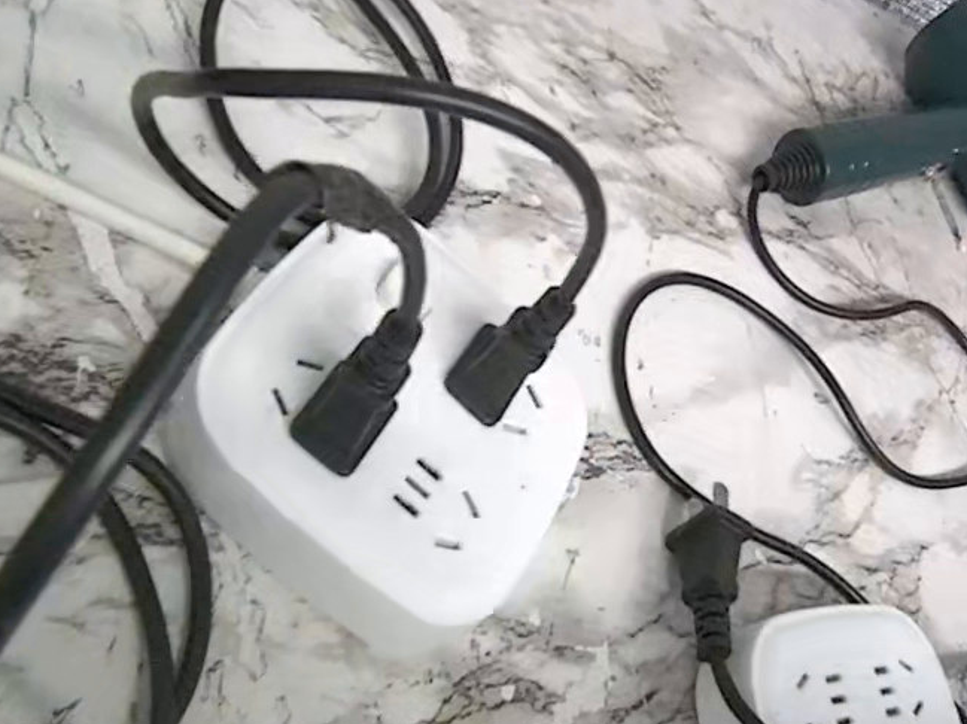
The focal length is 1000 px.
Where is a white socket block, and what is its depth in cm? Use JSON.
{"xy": [407, 545], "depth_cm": 24.3}
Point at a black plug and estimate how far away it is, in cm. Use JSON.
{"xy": [347, 410], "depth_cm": 23.3}
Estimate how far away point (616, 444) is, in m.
0.339
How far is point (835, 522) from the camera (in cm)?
39.2
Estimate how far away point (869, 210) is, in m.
0.510
